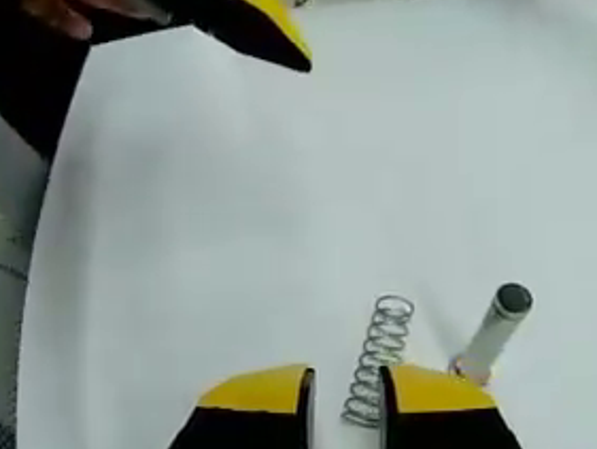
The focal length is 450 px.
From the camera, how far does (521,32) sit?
360mm

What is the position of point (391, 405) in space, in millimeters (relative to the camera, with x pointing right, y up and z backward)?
(19, -39, -91)

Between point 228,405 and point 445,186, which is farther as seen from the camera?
point 445,186

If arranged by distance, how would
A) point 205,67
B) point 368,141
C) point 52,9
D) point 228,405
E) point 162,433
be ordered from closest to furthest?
point 228,405 → point 162,433 → point 52,9 → point 368,141 → point 205,67

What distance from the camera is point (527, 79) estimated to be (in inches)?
11.87

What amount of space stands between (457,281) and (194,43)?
299 millimetres

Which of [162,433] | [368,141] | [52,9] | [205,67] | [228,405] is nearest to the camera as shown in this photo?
[228,405]

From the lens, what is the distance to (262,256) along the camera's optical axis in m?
0.207

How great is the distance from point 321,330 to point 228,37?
12.9cm

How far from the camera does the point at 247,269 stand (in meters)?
0.202

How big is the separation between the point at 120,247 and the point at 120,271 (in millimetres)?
15

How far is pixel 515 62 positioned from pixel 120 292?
330 mm

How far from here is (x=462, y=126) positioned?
266 millimetres

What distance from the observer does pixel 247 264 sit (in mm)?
205

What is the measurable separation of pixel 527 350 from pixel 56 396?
0.196m

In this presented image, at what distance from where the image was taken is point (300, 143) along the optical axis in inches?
10.28

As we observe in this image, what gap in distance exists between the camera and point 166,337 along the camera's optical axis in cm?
18.1

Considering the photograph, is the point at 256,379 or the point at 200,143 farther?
the point at 200,143

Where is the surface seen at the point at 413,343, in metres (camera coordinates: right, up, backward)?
(0.045, -0.048, -0.172)

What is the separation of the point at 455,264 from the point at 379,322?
47mm

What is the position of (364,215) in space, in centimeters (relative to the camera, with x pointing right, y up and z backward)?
(3.2, 0.4, -22.0)

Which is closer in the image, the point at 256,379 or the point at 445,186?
the point at 256,379

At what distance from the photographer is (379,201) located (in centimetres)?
22.6
